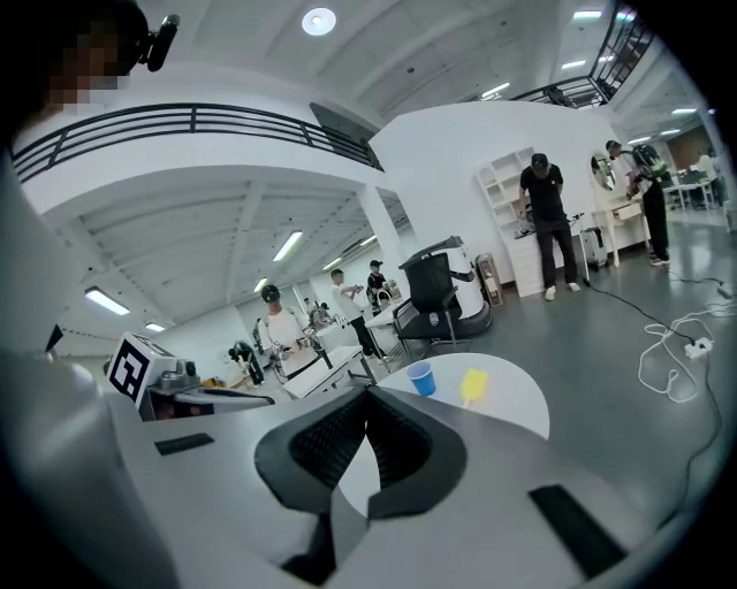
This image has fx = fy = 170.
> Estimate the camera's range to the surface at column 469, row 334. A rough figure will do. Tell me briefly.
Maybe 1.7 m.
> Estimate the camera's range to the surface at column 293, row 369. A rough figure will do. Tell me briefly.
1.6 m or so.
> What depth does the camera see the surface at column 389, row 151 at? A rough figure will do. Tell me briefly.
The camera is 2.6 m from the surface at column 389, row 151.
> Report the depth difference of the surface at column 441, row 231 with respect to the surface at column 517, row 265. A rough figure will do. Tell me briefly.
Something like 0.9 m.
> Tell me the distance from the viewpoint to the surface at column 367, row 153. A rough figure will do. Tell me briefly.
I'd say 2.9 m.
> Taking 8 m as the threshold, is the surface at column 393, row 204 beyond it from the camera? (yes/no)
no
